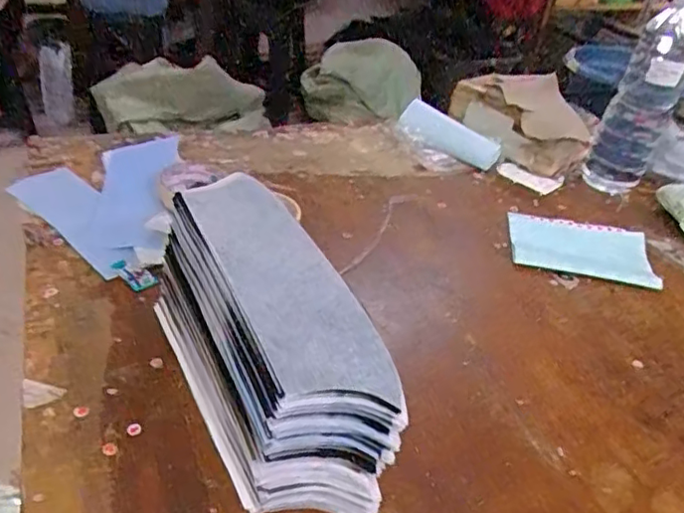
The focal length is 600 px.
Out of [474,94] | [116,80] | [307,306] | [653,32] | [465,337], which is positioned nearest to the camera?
[307,306]

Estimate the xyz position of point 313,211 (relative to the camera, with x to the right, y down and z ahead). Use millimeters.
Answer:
(-34, -54, 721)

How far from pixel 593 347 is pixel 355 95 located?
198.8 cm

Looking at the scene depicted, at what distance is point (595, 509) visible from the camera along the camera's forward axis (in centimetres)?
45.1

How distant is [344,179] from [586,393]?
403 millimetres

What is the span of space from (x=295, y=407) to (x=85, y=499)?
178 millimetres

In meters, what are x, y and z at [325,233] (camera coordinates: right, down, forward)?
(-0.019, -0.027, 0.692)

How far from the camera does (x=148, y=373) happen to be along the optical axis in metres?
0.496

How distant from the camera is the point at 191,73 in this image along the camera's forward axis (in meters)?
1.898

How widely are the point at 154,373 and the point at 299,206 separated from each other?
288 millimetres

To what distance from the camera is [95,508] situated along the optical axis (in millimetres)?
398

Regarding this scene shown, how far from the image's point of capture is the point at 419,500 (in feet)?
1.408

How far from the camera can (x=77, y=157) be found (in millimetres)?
752

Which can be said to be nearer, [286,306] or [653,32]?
[286,306]

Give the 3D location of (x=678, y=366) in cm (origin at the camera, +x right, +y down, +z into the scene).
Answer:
(31.7, 10.4, 58.9)

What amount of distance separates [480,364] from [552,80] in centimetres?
52.8

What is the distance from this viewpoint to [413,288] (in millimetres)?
648

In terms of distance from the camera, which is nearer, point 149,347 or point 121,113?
point 149,347

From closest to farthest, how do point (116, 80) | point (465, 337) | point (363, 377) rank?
point (363, 377) → point (465, 337) → point (116, 80)

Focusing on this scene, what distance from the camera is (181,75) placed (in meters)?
1.919

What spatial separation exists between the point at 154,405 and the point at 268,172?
42.5 centimetres

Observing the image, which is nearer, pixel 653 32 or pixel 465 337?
pixel 465 337

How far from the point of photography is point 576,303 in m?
0.655
